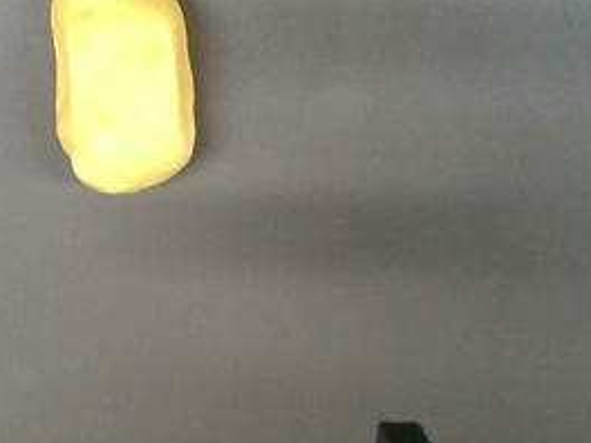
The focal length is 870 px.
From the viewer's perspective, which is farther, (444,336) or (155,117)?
(444,336)

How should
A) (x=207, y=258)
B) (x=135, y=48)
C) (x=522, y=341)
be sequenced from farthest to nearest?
(x=522, y=341) → (x=207, y=258) → (x=135, y=48)

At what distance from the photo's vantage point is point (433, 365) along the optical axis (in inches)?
16.26

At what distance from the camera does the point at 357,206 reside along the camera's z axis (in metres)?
0.39

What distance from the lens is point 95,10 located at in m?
0.30

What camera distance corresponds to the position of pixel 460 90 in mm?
380

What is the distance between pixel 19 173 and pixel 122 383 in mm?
109

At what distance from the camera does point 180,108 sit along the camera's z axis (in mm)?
322

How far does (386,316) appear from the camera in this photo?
404 millimetres

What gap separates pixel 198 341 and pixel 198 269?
34mm

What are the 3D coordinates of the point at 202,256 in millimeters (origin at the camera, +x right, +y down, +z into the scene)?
(-42, 15, 388)

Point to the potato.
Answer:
(122, 79)

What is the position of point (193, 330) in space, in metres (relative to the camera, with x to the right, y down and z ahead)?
(-0.047, 0.049, 0.397)

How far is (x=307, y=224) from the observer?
1.277 feet

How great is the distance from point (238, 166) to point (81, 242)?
7.8 centimetres

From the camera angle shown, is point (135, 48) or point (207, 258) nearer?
point (135, 48)

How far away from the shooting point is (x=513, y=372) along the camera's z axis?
41.7 cm

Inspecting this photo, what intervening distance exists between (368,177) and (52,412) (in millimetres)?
181
